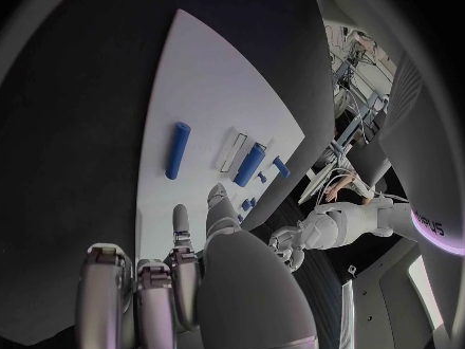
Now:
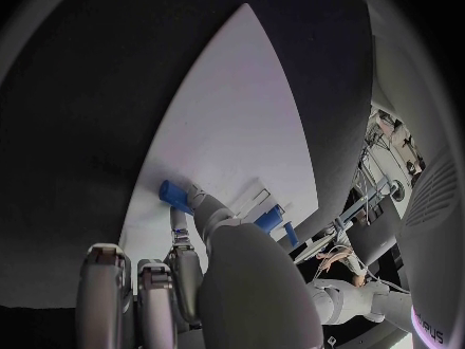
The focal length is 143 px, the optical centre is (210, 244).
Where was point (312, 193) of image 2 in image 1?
[292, 125]
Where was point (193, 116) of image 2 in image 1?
[168, 104]
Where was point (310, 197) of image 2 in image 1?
[291, 130]
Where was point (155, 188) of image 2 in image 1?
[154, 166]
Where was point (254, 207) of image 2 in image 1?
[237, 152]
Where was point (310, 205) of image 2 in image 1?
[294, 137]
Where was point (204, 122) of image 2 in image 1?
[176, 104]
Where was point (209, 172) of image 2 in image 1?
[191, 138]
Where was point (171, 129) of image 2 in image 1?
[155, 119]
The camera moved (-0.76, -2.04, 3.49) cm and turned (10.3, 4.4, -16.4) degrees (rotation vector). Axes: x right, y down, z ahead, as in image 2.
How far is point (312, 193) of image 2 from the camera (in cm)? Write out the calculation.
Same point in image 1: (292, 125)
Lens distortion: too large to triangulate
Depth ≈ 22.8 cm
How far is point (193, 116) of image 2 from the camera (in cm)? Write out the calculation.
Same point in image 1: (168, 104)
Lens distortion: too large to triangulate
Depth ≈ 7.8 cm
